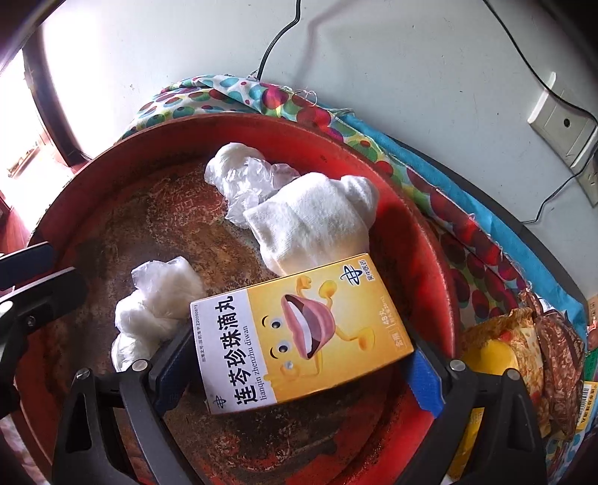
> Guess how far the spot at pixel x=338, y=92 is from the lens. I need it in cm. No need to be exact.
23 centimeters
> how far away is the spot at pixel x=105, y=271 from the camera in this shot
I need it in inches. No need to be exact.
5 inches
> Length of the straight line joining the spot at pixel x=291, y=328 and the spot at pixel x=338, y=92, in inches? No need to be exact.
11 inches
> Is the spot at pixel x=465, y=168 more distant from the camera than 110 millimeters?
yes
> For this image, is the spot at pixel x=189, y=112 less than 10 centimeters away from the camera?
no
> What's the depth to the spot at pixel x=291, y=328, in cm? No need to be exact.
9 centimeters
